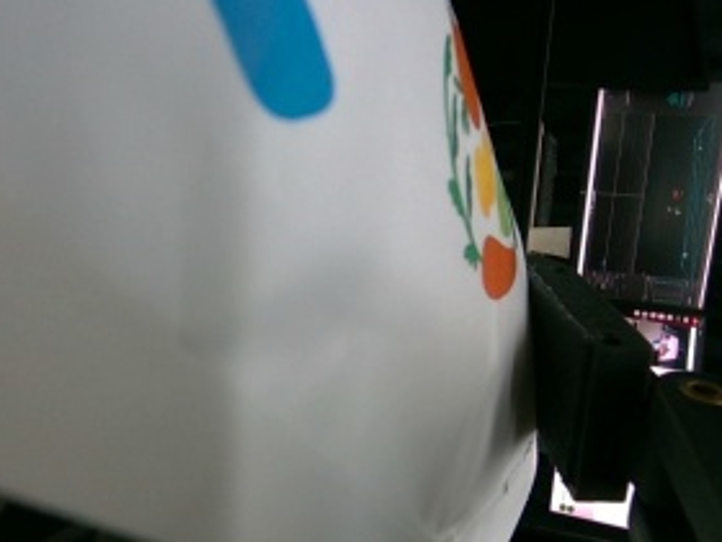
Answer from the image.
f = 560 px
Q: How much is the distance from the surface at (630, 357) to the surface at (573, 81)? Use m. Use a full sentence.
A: Measured point to point, the surface at (630, 357) and the surface at (573, 81) are 1.58 m apart.
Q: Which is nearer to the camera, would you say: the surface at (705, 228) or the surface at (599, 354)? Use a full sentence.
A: Between the surface at (705, 228) and the surface at (599, 354), the one closer to the camera is the surface at (599, 354).
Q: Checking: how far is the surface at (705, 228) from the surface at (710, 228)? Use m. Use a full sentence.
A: The 3D distance between the surface at (705, 228) and the surface at (710, 228) comes to 0.01 m.
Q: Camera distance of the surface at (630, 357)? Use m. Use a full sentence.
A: The surface at (630, 357) is at a depth of 0.08 m.
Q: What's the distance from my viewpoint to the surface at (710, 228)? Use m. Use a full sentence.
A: From the lens, the surface at (710, 228) is about 1.44 m away.
